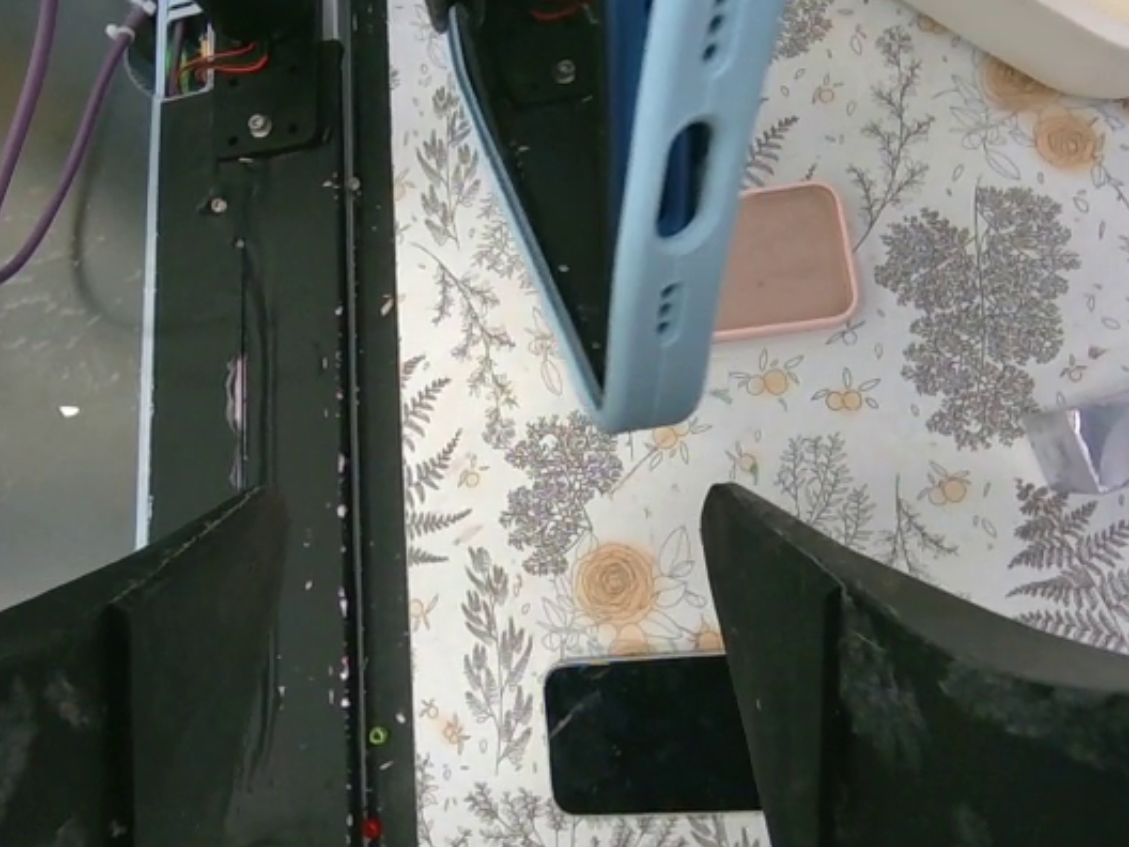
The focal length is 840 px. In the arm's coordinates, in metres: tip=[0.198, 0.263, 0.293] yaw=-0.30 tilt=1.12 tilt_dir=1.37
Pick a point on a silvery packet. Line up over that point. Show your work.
Silvery packet: at (1110, 445)
Where the gripper would land: (613, 572)
Gap right in the picture ≈ 0.207 m
Gap up in the picture ≈ 0.045 m
Picture right, in the arm's axes = (cos(yaw), sin(yaw)) = (cos(-0.30), sin(-0.30)) = (0.955, -0.296)
Picture up, in the arm's axes = (-sin(yaw), cos(yaw)) = (0.296, 0.955)
Move = gap right × picture right + gap up × picture up = 0.207 × (0.955, -0.296) + 0.045 × (0.296, 0.955) = (0.211, -0.018) m
Target = tip + move = (0.198, 0.263) + (0.211, -0.018) = (0.409, 0.245) m
Length of the move = √(0.211² + (-0.018)²) = 0.212 m
Lined up before the move (within 0.02 m)? 0.212 ≥ 0.02, so no
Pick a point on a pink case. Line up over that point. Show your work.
Pink case: at (779, 259)
Where the gripper would land: (613, 572)
Gap right in the picture ≈ 0.091 m
Gap up in the picture ≈ 0.154 m
Picture right, in the arm's axes = (cos(yaw), sin(yaw)) = (cos(-0.30), sin(-0.30)) = (0.955, -0.296)
Picture up, in the arm's axes = (-sin(yaw), cos(yaw)) = (0.296, 0.955)
Move = gap right × picture right + gap up × picture up = 0.091 × (0.955, -0.296) + 0.154 × (0.296, 0.955) = (0.132, 0.120) m
Target = tip + move = (0.198, 0.263) + (0.132, 0.120) = (0.330, 0.383) m
Length of the move = √(0.132² + 0.120²) = 0.178 m
Lined up before the move (within 0.02 m)? 0.178 ≥ 0.02, so no
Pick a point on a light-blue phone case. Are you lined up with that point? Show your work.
Light-blue phone case: at (683, 157)
Where the gripper would land: (613, 572)
Gap right in the picture ≈ 0.035 m
Gap up in the picture ≈ 0.023 m
Picture right, in the arm's axes = (cos(yaw), sin(yaw)) = (cos(-0.30), sin(-0.30)) = (0.955, -0.296)
Picture up, in the arm's axes = (-sin(yaw), cos(yaw)) = (0.296, 0.955)
Move = gap right × picture right + gap up × picture up = 0.035 × (0.955, -0.296) + 0.023 × (0.296, 0.955) = (0.040, 0.012) m
Target = tip + move = (0.198, 0.263) + (0.040, 0.012) = (0.238, 0.275) m
Length of the move = √(0.040² + 0.012²) = 0.042 m
Lined up (within 0.02 m)? 0.042 ≥ 0.02, so no
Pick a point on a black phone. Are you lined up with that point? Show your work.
Black phone: at (651, 734)
Where the gripper would land: (613, 572)
Gap right in the picture ≈ 0.015 m
Gap up in the picture ≈ -0.075 m
Picture right, in the arm's axes = (cos(yaw), sin(yaw)) = (cos(-0.30), sin(-0.30)) = (0.955, -0.296)
Picture up, in the arm's axes = (-sin(yaw), cos(yaw)) = (0.296, 0.955)
Move = gap right × picture right + gap up × picture up = 0.015 × (0.955, -0.296) + (-0.075) × (0.296, 0.955) = (-0.008, -0.076) m
Target = tip + move = (0.198, 0.263) + (-0.008, -0.076) = (0.190, 0.187) m
Length of the move = √((-0.008)² + (-0.076)²) = 0.076 m
Lined up (within 0.02 m)? 0.076 ≥ 0.02, so no
